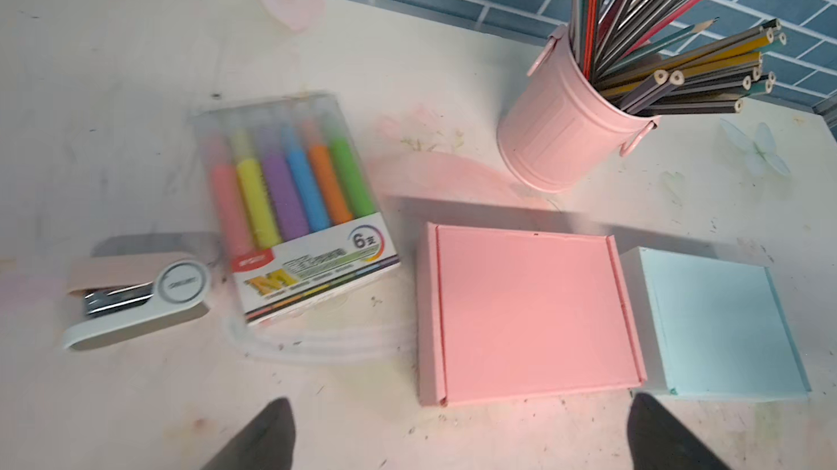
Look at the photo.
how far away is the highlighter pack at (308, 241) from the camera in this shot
25.3 cm
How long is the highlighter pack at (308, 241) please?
14.3 cm
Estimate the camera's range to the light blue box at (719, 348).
30.6 cm
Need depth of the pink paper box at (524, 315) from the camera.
25.9 cm
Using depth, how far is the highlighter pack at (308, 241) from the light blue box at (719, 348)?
32.3 cm
